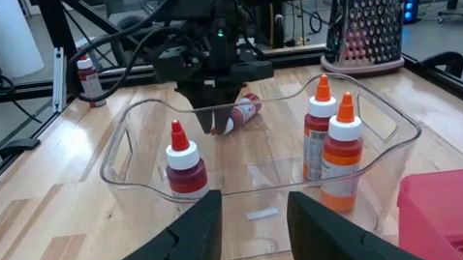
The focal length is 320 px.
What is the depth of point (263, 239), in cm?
29.5
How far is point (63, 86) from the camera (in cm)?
68.9
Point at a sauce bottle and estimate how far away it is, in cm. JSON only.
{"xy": [343, 148], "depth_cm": 27.8}
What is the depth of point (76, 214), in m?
0.365
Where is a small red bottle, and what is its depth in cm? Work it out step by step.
Location: (185, 171)
Edge pixels: (169, 164), (199, 156)
Apparent size = √((199 - 169)² + (164 - 156)²) = 31 px
True size ≈ 2.5 cm
Depth = focal length × true size / apparent size = 320 × 2.5 / 31 = 25.8 cm
